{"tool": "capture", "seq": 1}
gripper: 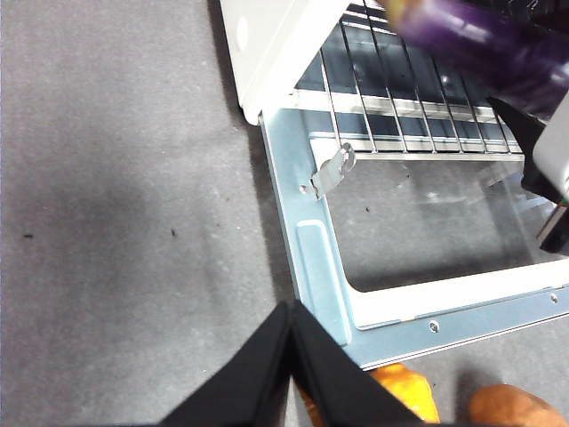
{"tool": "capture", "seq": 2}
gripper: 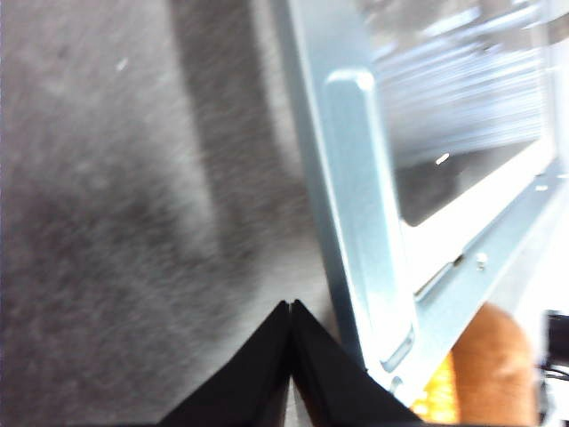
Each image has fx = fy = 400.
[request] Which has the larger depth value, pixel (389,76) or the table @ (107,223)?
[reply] I think pixel (389,76).
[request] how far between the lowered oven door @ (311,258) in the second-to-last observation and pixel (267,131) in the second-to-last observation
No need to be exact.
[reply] About 3 inches, straight-line.
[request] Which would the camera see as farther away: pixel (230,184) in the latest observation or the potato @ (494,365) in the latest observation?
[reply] My answer is the potato @ (494,365) in the latest observation.
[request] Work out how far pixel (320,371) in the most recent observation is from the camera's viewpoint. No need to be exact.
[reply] 3 inches from the camera.
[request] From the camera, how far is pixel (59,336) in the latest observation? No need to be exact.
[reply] Pixel (59,336) in the latest observation sits about 4 inches away.
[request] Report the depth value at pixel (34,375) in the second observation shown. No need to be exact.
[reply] It's about 3 inches away.
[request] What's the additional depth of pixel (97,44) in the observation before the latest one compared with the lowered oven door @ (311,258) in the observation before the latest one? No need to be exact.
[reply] That's about 2 inches.
